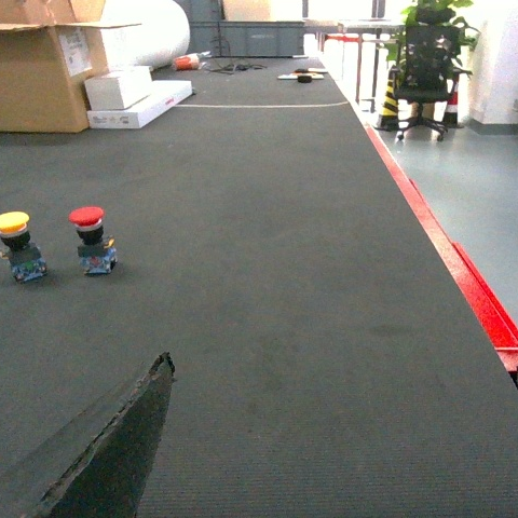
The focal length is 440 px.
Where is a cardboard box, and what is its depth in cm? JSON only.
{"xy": [120, 89], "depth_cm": 113.5}
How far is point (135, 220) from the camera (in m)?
0.676
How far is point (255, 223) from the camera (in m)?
0.674
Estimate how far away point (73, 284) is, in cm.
51.6
